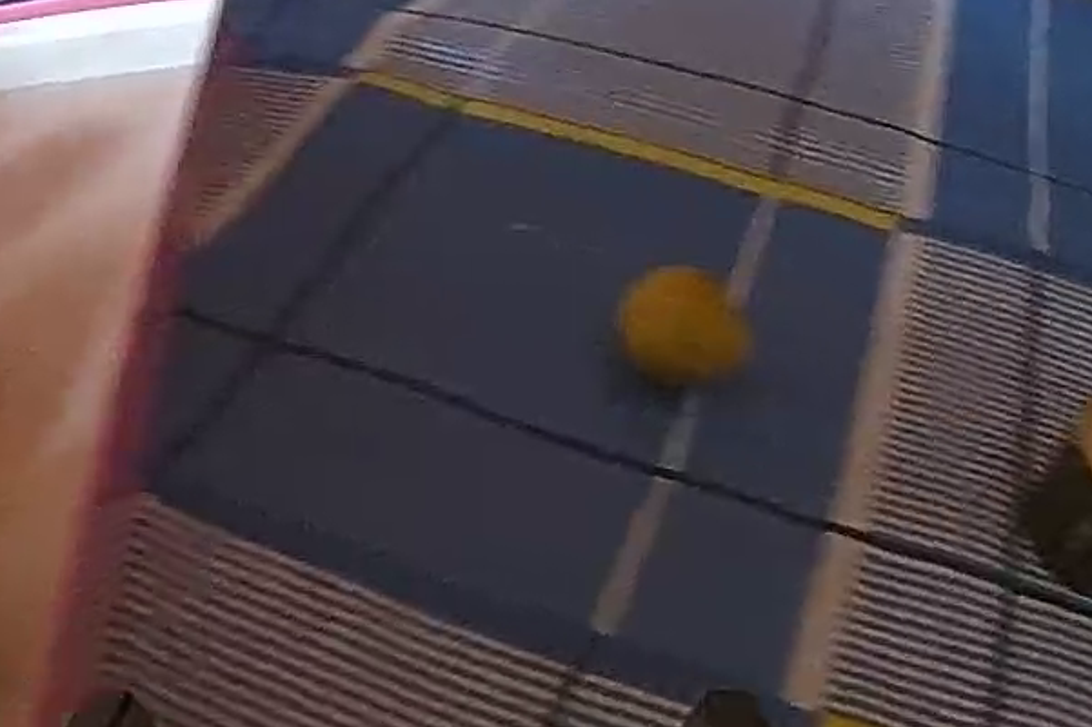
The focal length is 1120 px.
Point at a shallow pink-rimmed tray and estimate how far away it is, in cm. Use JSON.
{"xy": [20, 139], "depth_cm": 31.6}
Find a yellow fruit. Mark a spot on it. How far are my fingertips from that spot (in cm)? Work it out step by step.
Where the fingertips would meet: at (425, 719), depth ~ 12.9 cm
Yellow fruit: at (687, 335), depth ~ 22.7 cm
Ahead = object depth - fingertip depth = 22.7 - 12.9 = 9.8 cm
Right of the fingertips ~ 5.5 cm
Down from the fingertips ~ -5.2 cm
Straight-line distance = sqrt(ahead**2 + right**2 + down**2) = sqrt(9.8**2 + 5.5**2 + (-5.2)**2) = 12.4 cm
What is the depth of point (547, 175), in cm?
29.3
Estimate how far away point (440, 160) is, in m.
0.298
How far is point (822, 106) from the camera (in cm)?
31.4
